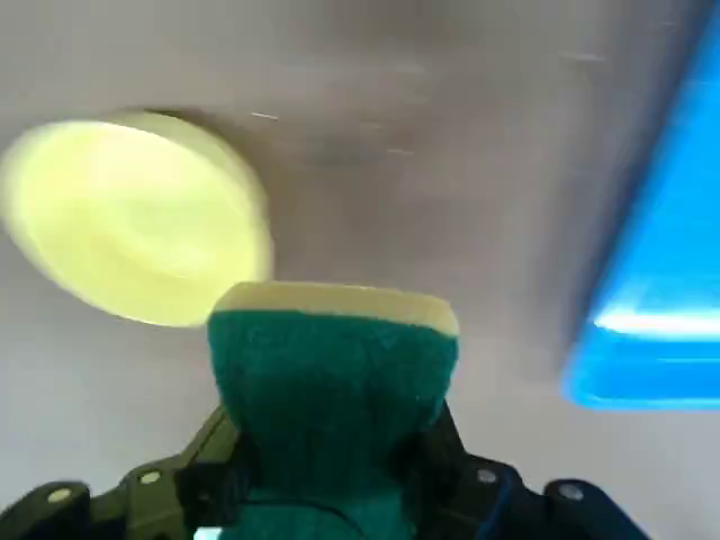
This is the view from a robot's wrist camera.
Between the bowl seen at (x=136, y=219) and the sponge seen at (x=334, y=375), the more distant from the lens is the bowl.
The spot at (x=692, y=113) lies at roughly 8 in from the camera.
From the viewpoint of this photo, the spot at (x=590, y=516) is 3 in away.
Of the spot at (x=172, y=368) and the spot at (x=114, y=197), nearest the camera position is the spot at (x=114, y=197).
